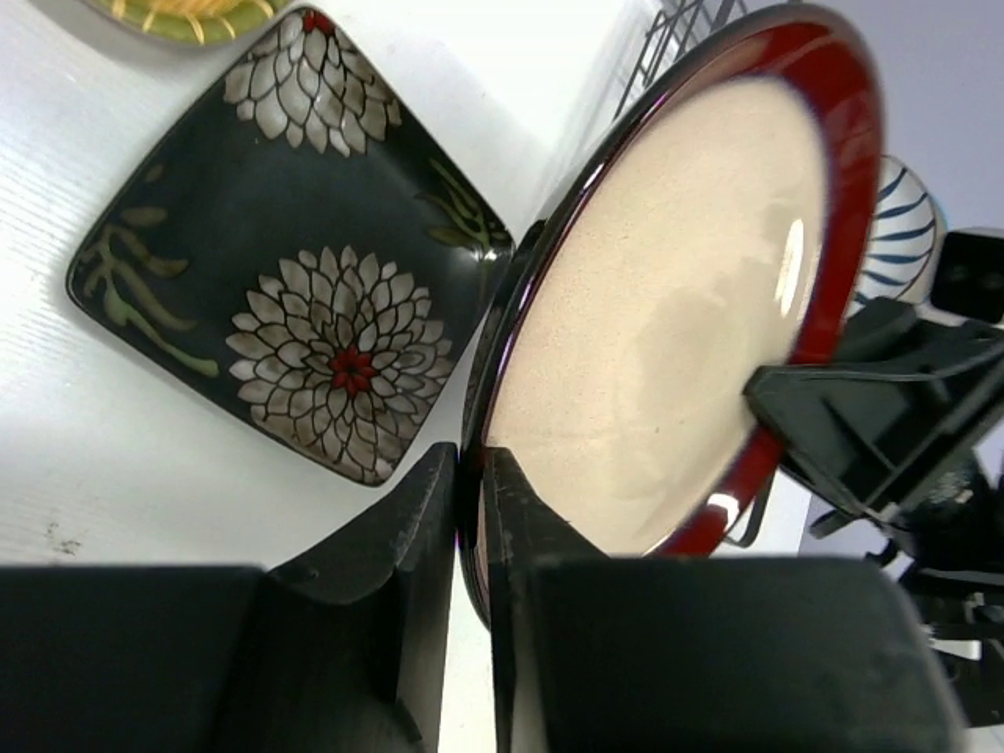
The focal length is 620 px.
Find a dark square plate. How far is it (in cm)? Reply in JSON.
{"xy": [298, 254], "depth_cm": 32.7}
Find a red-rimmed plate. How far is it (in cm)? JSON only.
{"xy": [695, 258], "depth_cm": 21.2}
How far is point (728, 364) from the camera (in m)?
0.243
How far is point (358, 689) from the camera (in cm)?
6.1
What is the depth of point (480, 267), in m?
0.398
